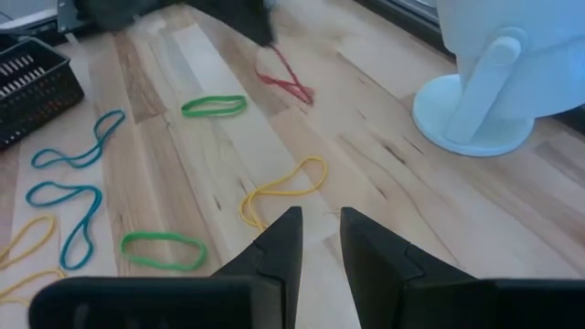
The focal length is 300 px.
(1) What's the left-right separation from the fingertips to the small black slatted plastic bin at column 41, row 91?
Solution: Estimate: 30.7 cm left.
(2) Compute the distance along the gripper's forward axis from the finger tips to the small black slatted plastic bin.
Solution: 25.6 cm ahead.
